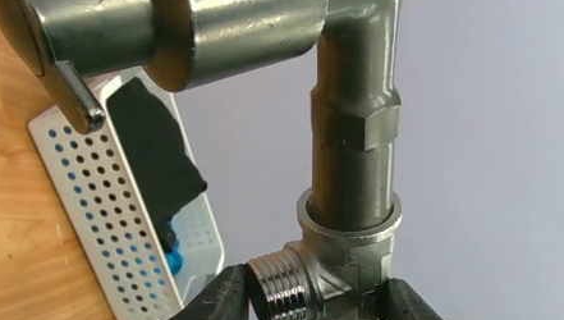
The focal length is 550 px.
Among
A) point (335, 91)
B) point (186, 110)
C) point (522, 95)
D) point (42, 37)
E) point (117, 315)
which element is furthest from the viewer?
point (186, 110)

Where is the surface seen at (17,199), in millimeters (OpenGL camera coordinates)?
(-233, -35, -501)

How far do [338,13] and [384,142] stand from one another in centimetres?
2.9

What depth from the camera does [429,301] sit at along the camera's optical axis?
845 mm

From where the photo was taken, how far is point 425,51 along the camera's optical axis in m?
0.87

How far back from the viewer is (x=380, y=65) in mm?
107

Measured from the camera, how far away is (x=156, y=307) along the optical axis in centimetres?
59.8

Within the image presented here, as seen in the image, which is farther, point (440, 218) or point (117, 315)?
point (440, 218)

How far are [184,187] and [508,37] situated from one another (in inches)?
21.36

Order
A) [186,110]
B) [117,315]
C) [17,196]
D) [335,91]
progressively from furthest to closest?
[186,110]
[117,315]
[17,196]
[335,91]

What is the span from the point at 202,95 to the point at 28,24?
856 millimetres

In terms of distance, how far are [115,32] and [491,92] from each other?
33.14 inches

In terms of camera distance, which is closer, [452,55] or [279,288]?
[279,288]

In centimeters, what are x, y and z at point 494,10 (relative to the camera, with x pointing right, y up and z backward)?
(32.9, 22.9, -85.5)

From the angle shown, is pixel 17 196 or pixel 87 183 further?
pixel 87 183

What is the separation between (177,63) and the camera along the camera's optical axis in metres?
0.09

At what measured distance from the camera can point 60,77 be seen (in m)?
0.09

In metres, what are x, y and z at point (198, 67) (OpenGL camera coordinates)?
(-0.013, 0.014, -0.089)

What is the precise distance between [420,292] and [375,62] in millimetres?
803

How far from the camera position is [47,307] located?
50.6cm

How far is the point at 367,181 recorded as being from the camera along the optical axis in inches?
4.60

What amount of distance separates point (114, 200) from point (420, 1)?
576mm

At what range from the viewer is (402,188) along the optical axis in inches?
34.01
